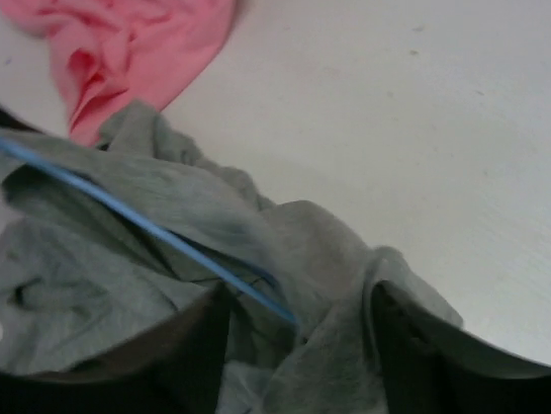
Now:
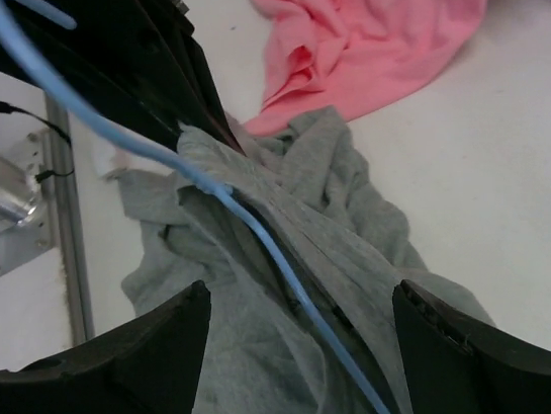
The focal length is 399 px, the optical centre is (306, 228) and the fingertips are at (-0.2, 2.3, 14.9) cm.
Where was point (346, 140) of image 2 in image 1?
[161, 125]
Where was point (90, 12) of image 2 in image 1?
out of view
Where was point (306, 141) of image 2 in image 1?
[121, 141]
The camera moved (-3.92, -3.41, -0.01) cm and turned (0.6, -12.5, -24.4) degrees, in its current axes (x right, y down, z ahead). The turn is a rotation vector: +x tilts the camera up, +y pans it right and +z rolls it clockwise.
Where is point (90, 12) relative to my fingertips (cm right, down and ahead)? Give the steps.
Match in image 1: out of view, so can't triangulate
Estimated depth ~ 13.8 cm
Right of the camera ~ -7.6 cm
Down from the camera ~ -7.6 cm
Offset = (right, down, depth) - fingertips = (-7.6, -7.6, 13.8) - (-0.2, 2.3, 14.9) = (-7.4, -9.9, -1.1) cm
Is that point where the fingertips would close? no
